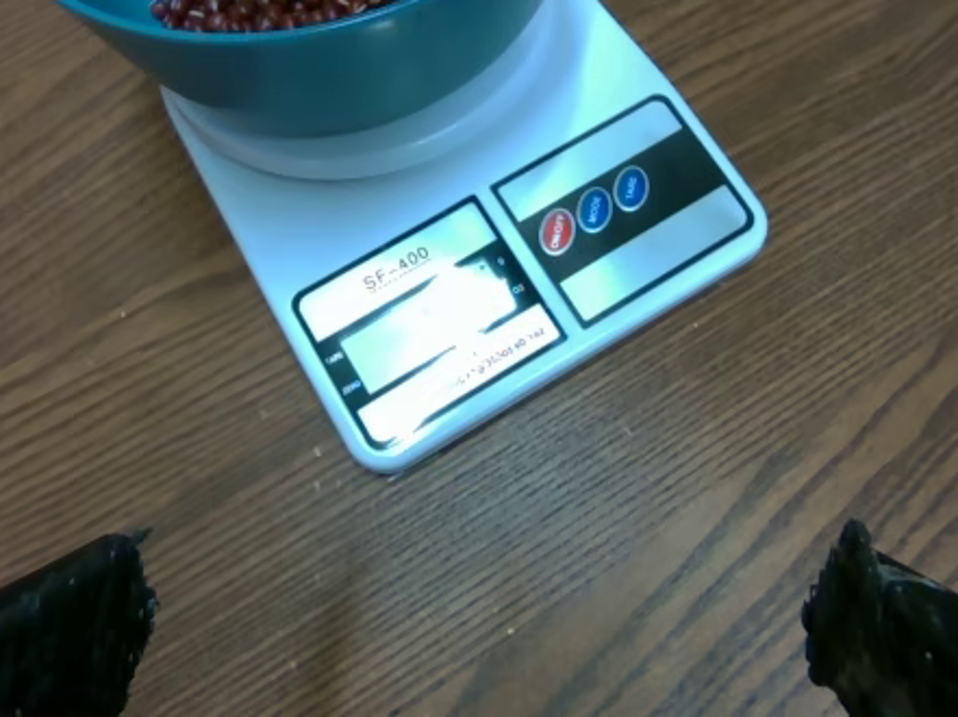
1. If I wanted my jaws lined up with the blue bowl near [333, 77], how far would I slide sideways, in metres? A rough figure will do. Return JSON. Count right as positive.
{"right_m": -0.04}
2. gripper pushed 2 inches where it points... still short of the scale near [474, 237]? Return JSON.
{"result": true}
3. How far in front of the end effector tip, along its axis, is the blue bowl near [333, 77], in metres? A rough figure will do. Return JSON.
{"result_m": 0.11}
